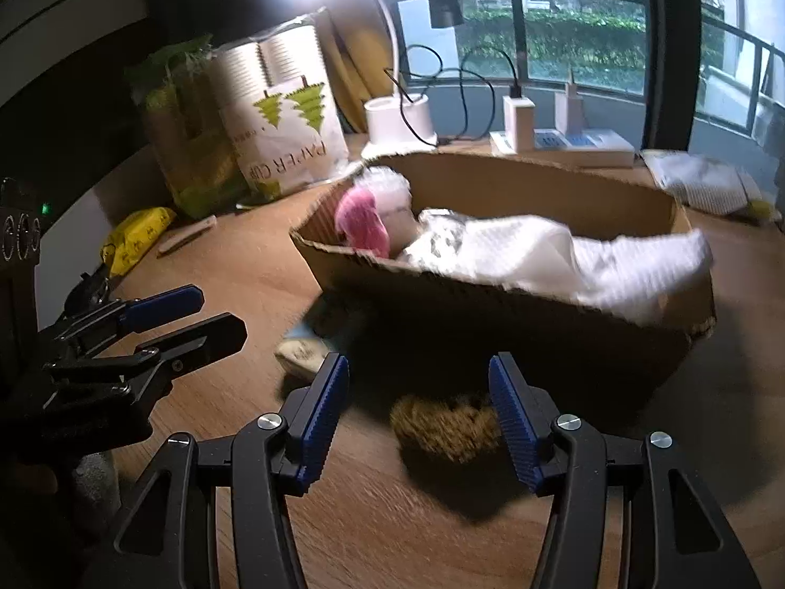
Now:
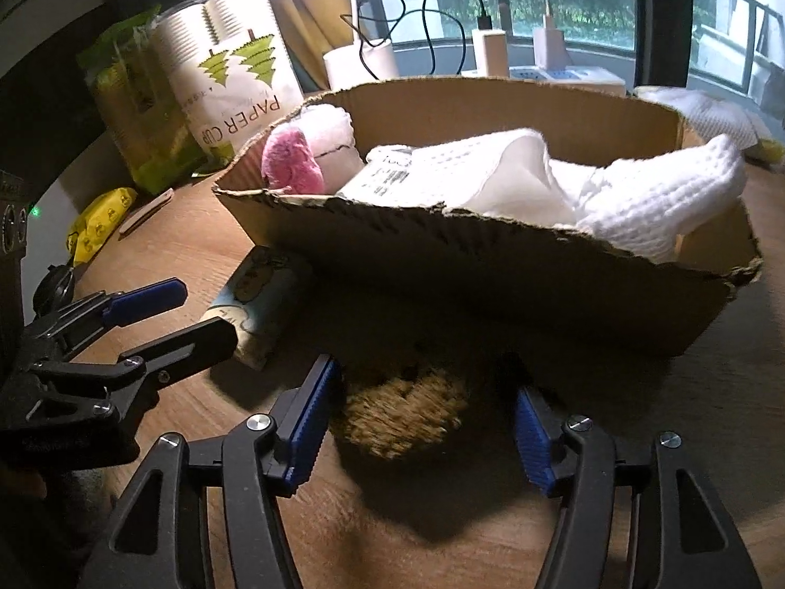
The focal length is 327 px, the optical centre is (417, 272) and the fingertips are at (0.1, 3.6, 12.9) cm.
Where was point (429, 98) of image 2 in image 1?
[472, 171]
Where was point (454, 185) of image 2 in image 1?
[502, 259]
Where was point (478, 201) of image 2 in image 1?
[521, 274]
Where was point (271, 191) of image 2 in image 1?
[361, 253]
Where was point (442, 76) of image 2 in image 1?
[483, 151]
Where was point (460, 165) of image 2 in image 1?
[505, 242]
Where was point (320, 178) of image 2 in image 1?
[387, 238]
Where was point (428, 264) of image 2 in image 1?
[484, 319]
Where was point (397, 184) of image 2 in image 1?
[453, 250]
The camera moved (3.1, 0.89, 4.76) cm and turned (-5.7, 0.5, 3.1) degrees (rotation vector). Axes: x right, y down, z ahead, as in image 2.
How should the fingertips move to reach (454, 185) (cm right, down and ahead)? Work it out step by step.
Match in image 1: (502, 259)
Lens distortion: small
Corrected for the turn = (502, 259) rotated by (5.7, -0.5, -3.1) degrees = (498, 222)
Shift in x = 498 − 454 = 44 px
Pixels from centre = 498 − 417 = 81 px
Depth = (focal length × move right − pixels from centre × move ahead) / shift = (327 × 3.1 − 81 × 4.76) / 44 = (1013.7 − 385.56) / 44 = 628.14 / 44 = 14.3 cm
Right of the camera ≈ 1.7 cm
Down from the camera ≈ -3.9 cm
From the fingertips = (right, down, depth) − fingertips = (1.7, -3.9, 14.3) − (0.1, 3.6, 12.9) = (1.6, -7.5, 1.4) cm
Between the fingers? no
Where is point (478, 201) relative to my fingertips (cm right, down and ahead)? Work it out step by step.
Match in image 1: (521, 274)
Lens distortion: too large to triangulate
Estimated depth ≈ 13.0 cm
Right of the camera = (x − centre x) × depth / focal length = (478 − 417) × 13.0 / 327 = 2.4 cm
Down from the camera = (y − centre y) × depth / focal length = (201 − 272) × 13.0 / 327 = -2.8 cm
From the fingertips = (right, down, depth) − fingertips = (2.4, -2.8, 13.0) − (0.1, 3.6, 12.9) = (2.3, -6.4, 0.1) cm
Between the fingers? no
